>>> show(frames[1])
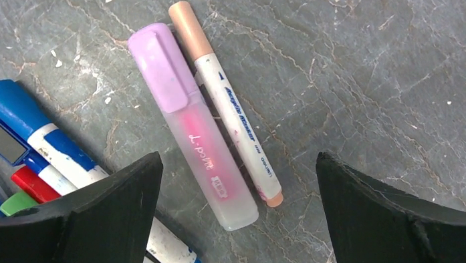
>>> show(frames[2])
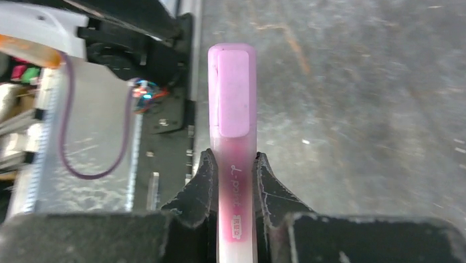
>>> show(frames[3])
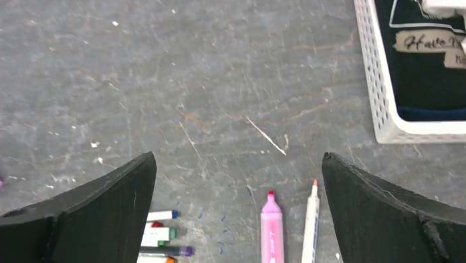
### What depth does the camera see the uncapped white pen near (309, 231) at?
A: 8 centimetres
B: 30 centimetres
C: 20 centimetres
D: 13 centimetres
B

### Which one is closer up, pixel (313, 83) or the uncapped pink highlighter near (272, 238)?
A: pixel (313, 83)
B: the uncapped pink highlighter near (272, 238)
B

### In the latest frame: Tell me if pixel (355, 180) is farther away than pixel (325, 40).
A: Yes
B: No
B

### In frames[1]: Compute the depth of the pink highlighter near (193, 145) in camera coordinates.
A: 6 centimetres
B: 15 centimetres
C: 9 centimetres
B

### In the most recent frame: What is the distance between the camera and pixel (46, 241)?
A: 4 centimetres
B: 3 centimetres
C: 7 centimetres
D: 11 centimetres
C

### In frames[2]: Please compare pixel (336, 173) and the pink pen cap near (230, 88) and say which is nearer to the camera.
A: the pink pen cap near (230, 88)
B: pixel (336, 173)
A

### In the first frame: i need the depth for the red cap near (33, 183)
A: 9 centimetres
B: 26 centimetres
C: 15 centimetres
C

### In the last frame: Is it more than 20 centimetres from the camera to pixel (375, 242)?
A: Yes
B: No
B

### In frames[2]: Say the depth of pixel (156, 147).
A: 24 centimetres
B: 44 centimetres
B

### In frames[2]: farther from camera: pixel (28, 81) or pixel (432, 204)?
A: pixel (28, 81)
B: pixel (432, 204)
A

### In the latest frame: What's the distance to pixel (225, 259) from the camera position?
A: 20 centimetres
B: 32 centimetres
B

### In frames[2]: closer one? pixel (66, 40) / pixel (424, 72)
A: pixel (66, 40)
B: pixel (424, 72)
B

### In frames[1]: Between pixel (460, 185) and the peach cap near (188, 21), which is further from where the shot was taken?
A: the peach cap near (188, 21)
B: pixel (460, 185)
B

